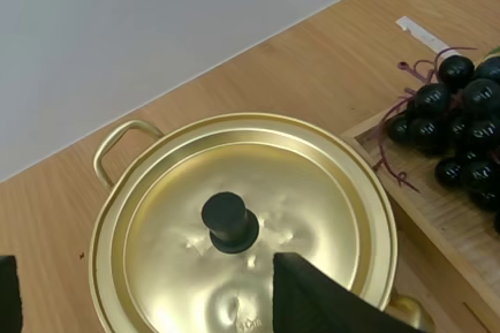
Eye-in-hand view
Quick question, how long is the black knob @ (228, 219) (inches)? 1.4 in.
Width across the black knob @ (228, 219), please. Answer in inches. 0.9 in.
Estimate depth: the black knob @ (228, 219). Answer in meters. 0.228 m.
